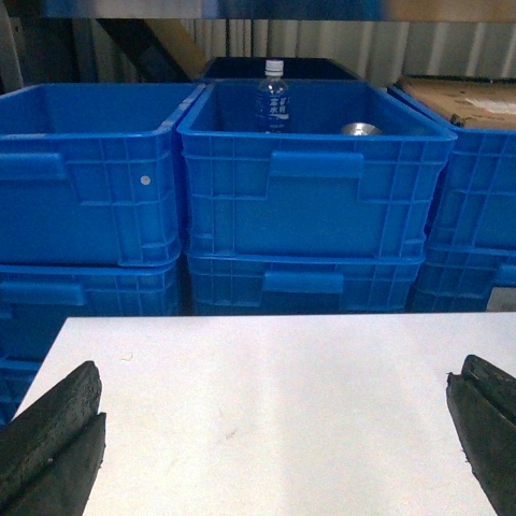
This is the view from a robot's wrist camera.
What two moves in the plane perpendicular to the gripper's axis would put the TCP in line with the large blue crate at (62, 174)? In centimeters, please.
20 to the left / 8 down
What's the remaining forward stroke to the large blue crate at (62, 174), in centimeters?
37
